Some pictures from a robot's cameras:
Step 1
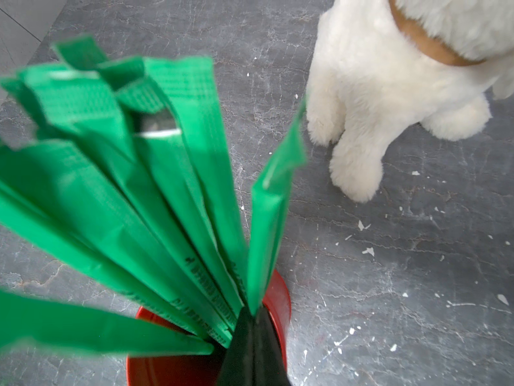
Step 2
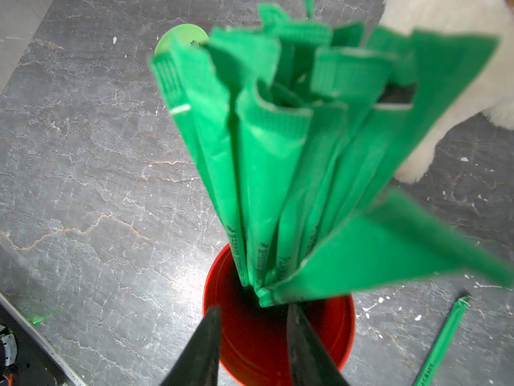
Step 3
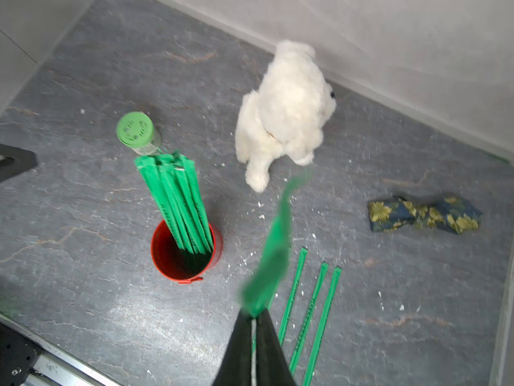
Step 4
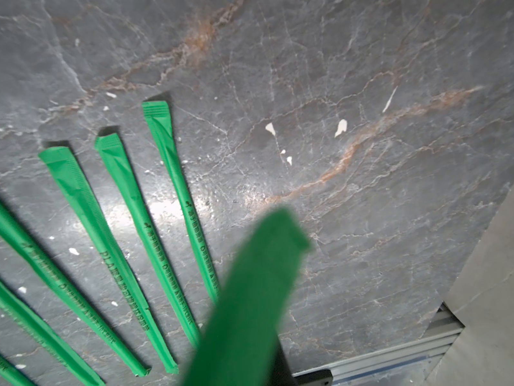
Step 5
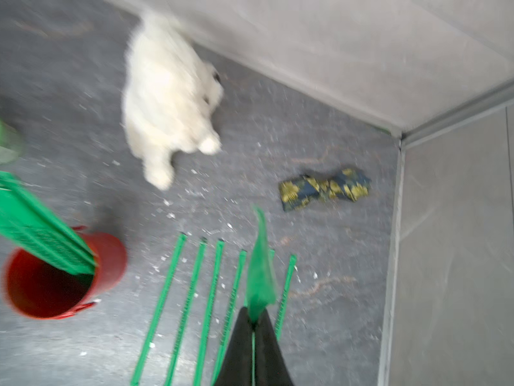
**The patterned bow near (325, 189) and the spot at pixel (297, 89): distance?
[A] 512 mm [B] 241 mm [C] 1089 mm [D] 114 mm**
[B] 241 mm

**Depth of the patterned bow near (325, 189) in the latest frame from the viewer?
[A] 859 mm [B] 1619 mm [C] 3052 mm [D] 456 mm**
[D] 456 mm

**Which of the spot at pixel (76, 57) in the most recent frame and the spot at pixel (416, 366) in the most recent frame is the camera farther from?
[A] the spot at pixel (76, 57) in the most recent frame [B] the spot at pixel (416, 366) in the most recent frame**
[B] the spot at pixel (416, 366) in the most recent frame

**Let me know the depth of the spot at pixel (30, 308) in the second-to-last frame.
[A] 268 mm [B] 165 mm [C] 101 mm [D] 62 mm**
[B] 165 mm

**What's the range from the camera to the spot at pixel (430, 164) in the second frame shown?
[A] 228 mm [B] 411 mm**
[A] 228 mm

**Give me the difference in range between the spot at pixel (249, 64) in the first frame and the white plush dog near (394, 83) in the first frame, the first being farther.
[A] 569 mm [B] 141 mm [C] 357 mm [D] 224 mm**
[B] 141 mm

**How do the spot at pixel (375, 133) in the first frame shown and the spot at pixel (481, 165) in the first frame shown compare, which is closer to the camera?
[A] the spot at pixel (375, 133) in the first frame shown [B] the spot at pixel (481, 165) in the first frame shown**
[A] the spot at pixel (375, 133) in the first frame shown

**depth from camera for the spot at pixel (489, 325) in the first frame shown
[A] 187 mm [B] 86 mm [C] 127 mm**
[A] 187 mm

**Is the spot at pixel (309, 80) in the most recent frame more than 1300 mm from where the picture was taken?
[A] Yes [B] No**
[B] No

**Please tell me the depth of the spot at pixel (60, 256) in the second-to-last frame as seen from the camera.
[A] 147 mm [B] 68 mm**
[A] 147 mm

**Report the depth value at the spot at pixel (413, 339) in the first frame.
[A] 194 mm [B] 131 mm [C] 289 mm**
[A] 194 mm

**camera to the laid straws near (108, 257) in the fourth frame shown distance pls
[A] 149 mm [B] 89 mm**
[A] 149 mm

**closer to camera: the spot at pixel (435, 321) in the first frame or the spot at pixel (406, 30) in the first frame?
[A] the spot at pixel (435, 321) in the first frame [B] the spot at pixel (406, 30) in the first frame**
[B] the spot at pixel (406, 30) in the first frame

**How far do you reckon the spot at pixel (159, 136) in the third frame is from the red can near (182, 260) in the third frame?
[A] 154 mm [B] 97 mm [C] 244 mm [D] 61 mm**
[C] 244 mm

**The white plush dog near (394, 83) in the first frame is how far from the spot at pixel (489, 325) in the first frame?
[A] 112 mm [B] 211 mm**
[B] 211 mm

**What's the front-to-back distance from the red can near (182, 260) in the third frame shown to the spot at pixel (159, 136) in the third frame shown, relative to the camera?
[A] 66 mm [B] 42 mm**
[A] 66 mm

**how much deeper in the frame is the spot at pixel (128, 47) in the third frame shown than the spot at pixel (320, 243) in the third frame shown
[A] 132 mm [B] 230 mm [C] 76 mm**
[C] 76 mm

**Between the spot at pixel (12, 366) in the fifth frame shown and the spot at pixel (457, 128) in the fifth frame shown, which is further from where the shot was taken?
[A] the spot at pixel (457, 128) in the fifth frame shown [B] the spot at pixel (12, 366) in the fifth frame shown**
[A] the spot at pixel (457, 128) in the fifth frame shown

